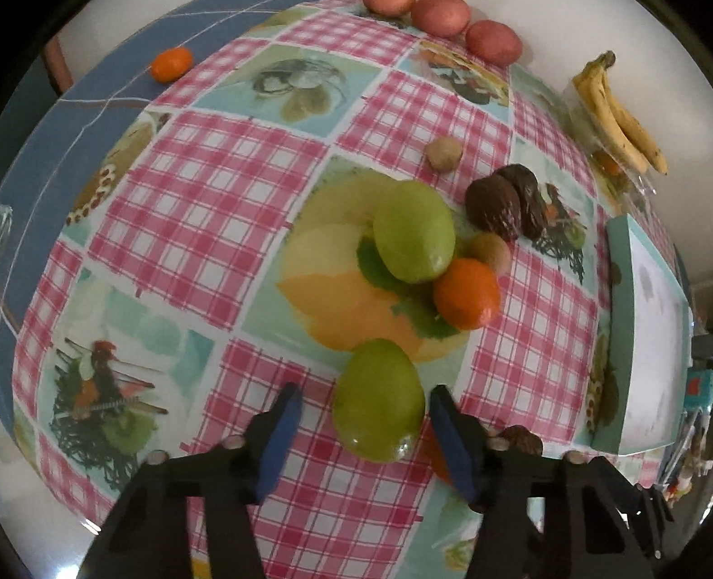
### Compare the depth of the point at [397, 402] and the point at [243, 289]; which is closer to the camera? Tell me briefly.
The point at [397, 402] is closest.

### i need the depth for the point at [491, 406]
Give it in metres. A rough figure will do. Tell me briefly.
I'd estimate 0.14 meters.

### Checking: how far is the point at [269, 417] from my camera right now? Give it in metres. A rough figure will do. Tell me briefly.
I'd say 0.08 meters.

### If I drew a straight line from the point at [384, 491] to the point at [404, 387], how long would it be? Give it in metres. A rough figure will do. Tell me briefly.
About 0.07 meters apart.

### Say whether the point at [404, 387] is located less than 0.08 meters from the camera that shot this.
No

